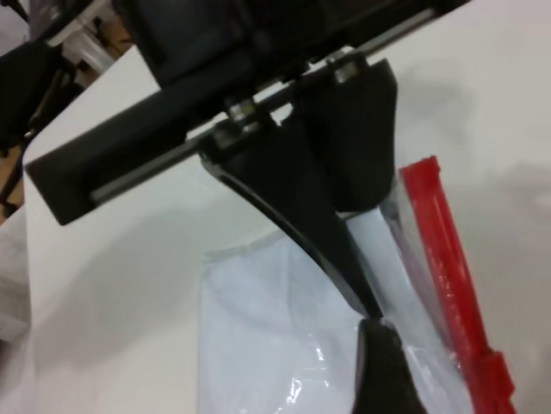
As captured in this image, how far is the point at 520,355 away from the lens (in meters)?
0.242

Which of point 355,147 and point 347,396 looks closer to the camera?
point 355,147

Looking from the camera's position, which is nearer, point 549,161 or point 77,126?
point 549,161

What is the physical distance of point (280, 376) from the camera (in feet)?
1.007

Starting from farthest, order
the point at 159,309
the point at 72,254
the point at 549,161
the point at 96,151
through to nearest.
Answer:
the point at 72,254 → the point at 159,309 → the point at 549,161 → the point at 96,151

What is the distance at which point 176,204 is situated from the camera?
1.451 feet

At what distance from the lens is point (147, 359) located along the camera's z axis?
0.376 metres

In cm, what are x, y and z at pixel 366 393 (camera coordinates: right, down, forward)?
(1.7, 3.2, 9.2)

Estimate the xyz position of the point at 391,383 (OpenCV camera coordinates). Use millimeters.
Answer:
(22, 31, 95)

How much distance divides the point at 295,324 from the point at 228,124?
19.5cm

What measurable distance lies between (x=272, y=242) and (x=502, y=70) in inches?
7.11

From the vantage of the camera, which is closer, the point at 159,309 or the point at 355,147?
the point at 355,147

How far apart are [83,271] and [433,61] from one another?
0.339 meters

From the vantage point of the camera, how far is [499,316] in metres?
0.255

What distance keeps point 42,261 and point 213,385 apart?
274 mm

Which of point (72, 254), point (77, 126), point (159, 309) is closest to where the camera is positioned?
point (159, 309)

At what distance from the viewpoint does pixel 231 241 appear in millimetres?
385

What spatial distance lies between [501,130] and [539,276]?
9.2cm

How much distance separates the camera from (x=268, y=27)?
129mm

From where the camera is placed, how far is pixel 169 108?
134 mm

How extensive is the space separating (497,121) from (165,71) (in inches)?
9.30

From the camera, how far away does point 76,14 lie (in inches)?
45.26

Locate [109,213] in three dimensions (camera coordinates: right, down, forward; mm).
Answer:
(-151, 2, 494)
